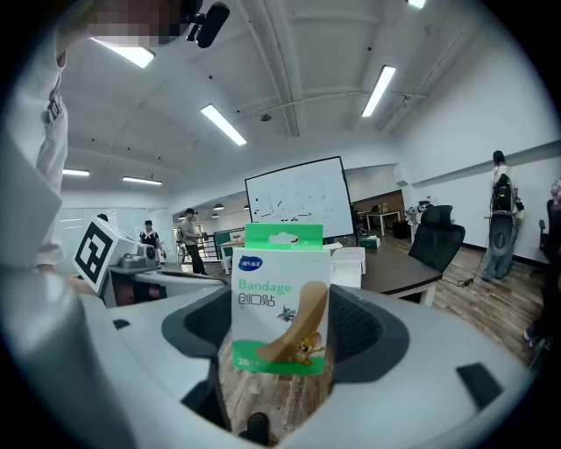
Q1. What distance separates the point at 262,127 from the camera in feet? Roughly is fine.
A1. Close to 10ft.

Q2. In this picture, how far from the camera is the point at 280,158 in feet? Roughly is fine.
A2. About 11ft from the camera.

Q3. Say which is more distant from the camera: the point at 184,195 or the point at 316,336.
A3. It would be the point at 184,195.

